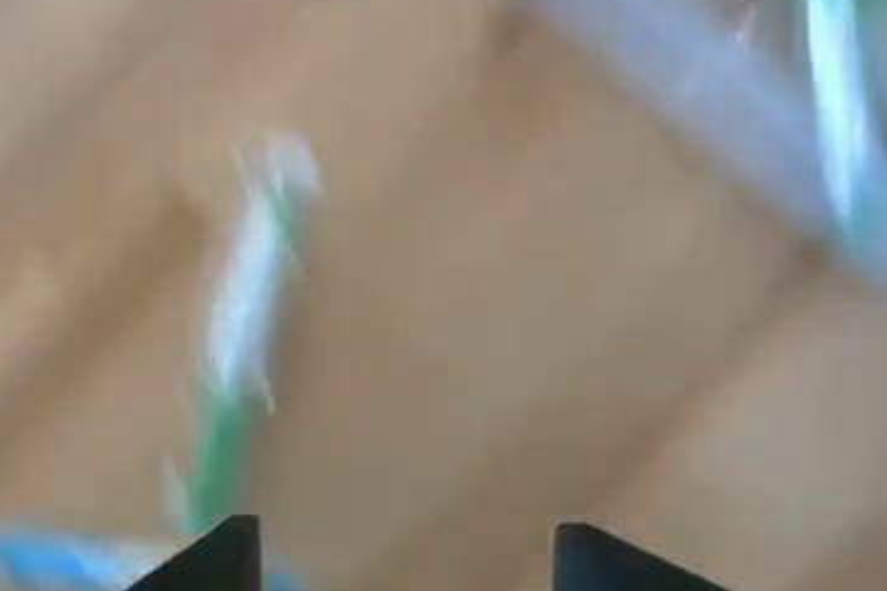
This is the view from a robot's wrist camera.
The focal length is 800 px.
How far must you still advance to be level with the green brush at pixel (237, 333)?
Answer: 0.149 m
In this wrist-cam shot, is the green brush at pixel (237, 333) on the left or the right side of the fingers?
Answer: left
